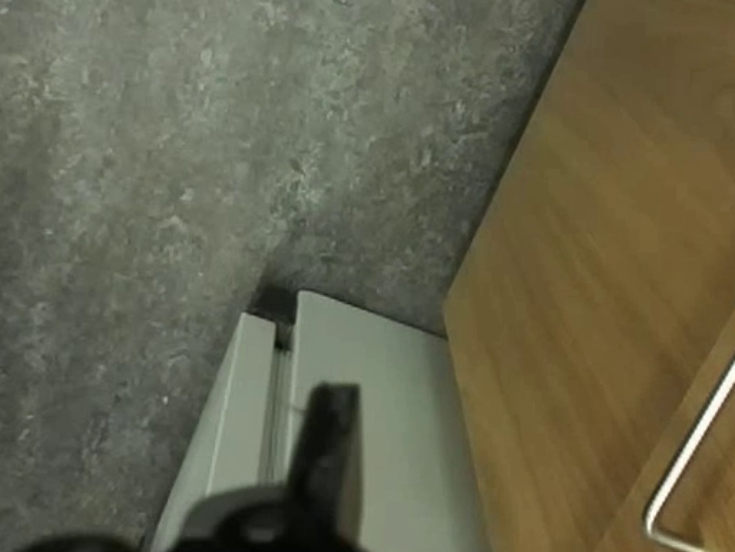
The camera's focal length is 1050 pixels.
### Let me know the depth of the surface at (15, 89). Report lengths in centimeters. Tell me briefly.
The surface at (15, 89) is at a depth of 113 centimeters.

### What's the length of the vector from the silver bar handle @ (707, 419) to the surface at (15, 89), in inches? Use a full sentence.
The vector from the silver bar handle @ (707, 419) to the surface at (15, 89) has a length of 36 inches.

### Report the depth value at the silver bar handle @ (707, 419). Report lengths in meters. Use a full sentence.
The silver bar handle @ (707, 419) is at a depth of 0.41 meters.

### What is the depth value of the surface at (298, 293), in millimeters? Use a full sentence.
The distance from the camera to the surface at (298, 293) is 1199 millimeters.

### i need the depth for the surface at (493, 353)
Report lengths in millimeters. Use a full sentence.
Along the camera's viewing axis, the surface at (493, 353) is 858 millimeters out.

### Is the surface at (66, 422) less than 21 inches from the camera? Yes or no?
no

